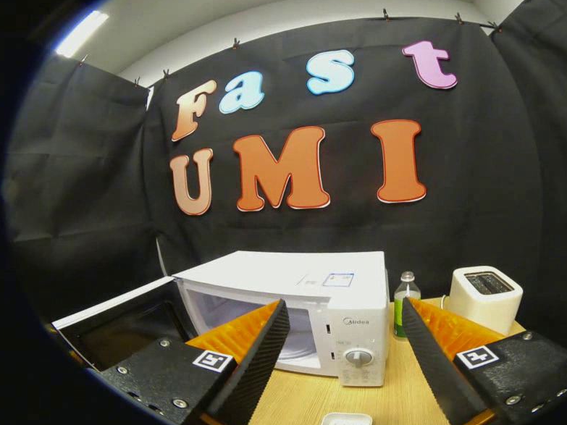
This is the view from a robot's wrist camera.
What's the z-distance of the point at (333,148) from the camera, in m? Maybe 0.740 m.
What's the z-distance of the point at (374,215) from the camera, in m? Maybe 0.700 m.
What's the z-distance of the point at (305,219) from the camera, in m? Maybe 0.794 m.
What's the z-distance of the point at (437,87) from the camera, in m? Maybe 0.579 m.
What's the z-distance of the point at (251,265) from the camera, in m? Maybe 0.540 m.
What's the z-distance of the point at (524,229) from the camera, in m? Maybe 0.471 m.
